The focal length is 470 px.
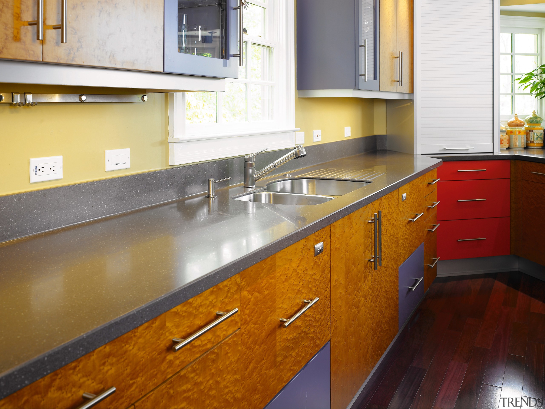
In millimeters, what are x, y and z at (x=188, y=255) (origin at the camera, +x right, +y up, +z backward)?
(-203, -122, -1124)

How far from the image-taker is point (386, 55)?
3.18m

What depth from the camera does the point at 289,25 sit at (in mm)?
2748

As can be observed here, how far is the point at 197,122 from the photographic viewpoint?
2.19 metres

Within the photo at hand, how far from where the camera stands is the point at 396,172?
2.65 metres

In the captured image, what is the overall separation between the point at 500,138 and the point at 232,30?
10.6 ft

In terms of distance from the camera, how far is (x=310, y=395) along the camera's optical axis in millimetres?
1513

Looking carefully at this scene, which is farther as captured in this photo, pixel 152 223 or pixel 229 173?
pixel 229 173

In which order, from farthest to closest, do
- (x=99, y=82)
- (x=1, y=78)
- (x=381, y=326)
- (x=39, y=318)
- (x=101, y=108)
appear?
(x=381, y=326), (x=101, y=108), (x=99, y=82), (x=1, y=78), (x=39, y=318)

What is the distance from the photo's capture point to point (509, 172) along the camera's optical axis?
3588mm

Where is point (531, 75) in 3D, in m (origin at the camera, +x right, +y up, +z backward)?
(2.39, 1.19, -4.30)

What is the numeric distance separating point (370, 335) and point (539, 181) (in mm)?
2111

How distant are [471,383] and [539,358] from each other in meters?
0.47

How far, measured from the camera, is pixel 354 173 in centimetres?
261

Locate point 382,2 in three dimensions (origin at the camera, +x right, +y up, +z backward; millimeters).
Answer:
(728, 1334, -3078)

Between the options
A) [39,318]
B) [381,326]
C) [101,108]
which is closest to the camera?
[39,318]

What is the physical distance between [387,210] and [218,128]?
0.91 metres

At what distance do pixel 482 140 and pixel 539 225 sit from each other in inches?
31.7

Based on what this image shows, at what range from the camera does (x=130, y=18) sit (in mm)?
1169

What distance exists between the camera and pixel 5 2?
2.93ft

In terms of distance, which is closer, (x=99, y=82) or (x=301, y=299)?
(x=99, y=82)

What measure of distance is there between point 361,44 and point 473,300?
6.06 ft
